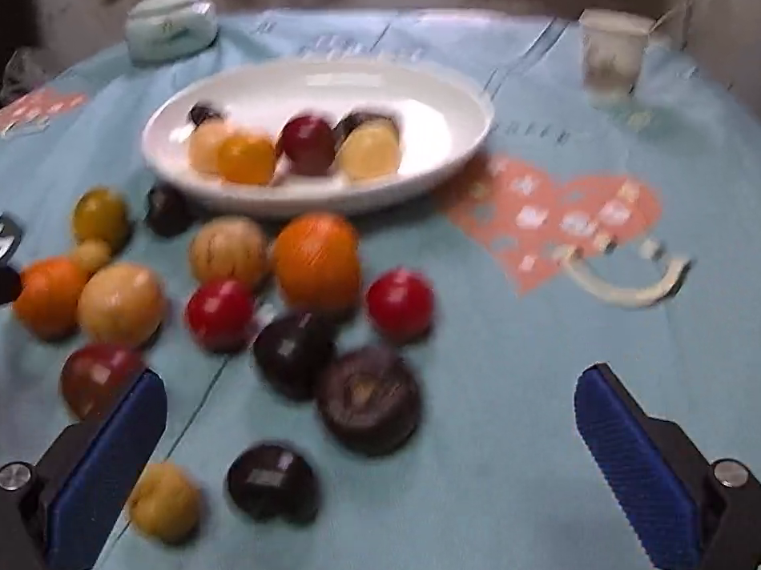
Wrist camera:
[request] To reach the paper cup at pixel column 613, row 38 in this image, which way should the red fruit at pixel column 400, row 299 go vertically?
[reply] up
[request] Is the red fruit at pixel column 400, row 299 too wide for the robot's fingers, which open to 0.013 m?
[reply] yes
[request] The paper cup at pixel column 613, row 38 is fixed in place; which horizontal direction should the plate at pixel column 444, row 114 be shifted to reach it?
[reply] right
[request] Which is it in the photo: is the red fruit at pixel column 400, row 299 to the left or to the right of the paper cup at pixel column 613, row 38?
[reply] left
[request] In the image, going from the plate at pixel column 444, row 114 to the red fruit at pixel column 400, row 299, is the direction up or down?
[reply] down
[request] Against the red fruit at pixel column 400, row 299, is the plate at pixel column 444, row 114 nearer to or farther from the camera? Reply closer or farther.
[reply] farther
